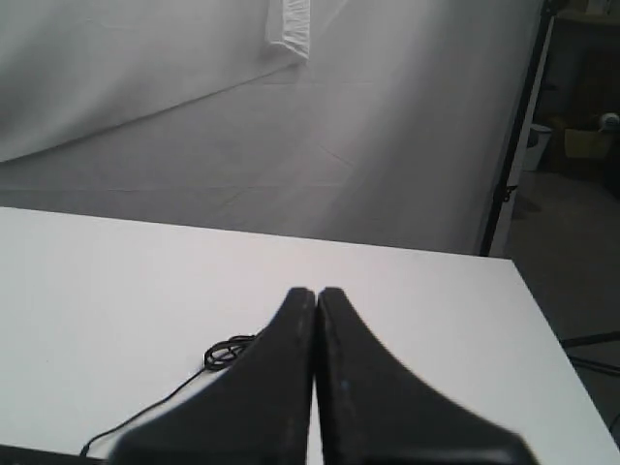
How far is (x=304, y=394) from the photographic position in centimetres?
6.9

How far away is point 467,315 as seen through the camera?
565 mm

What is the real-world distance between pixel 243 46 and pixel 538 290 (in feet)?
4.196

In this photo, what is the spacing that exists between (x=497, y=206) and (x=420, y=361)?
0.640 metres

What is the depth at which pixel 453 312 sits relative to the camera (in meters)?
0.567

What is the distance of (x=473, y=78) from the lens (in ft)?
3.111

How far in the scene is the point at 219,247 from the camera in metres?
0.661

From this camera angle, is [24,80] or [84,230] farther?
[24,80]

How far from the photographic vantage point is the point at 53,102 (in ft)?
3.283

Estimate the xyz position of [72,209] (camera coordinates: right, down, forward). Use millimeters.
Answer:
(-542, -9, 1101)

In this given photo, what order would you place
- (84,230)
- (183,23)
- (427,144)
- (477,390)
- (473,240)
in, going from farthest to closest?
1. (473,240)
2. (427,144)
3. (183,23)
4. (84,230)
5. (477,390)

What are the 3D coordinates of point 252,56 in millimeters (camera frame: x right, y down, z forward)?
(-112, -310, 945)

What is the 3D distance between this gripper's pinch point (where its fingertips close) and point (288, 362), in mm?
42

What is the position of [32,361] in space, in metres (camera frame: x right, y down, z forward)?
(-0.261, 0.139, 0.454)

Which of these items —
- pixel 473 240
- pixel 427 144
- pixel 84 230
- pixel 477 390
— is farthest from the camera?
pixel 473 240

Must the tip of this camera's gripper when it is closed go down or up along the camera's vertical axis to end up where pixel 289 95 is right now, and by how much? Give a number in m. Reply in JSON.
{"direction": "up", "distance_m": 0.274}

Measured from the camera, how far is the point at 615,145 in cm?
241.7

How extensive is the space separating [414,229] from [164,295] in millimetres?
665

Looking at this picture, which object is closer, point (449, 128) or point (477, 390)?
point (477, 390)

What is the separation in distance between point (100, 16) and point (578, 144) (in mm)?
2324

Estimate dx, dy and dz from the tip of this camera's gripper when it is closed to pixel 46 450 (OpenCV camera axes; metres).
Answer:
(-0.196, 0.142, 0.237)

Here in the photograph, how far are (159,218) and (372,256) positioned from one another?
614 mm

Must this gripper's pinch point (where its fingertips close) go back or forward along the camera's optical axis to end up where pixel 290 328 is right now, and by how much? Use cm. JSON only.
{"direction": "back", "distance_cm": 2.8}

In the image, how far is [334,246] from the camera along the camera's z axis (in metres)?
0.685

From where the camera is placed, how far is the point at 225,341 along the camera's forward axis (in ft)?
1.575

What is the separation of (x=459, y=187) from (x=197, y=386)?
769 mm
